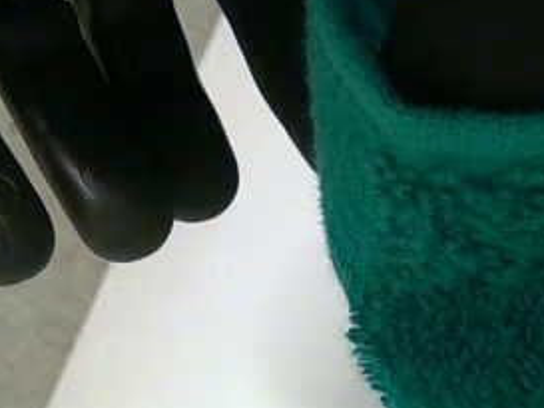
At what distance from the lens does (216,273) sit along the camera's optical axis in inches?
14.78

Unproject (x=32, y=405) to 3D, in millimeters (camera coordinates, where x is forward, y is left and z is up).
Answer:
(543, 173, -145)

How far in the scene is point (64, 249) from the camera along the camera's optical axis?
1.782ft

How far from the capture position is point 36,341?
1.776 feet

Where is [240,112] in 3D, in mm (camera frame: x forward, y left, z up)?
(443, 19, 51)

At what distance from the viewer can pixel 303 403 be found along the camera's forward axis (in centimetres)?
26.1

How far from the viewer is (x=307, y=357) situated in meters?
0.271

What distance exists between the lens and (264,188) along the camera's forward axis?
367 mm

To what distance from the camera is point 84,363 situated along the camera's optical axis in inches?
20.17

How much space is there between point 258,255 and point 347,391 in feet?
0.351

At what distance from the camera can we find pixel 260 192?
370 millimetres

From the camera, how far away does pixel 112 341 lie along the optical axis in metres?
0.473

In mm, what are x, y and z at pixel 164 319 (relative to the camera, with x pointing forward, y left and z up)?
(410, 58, -62)
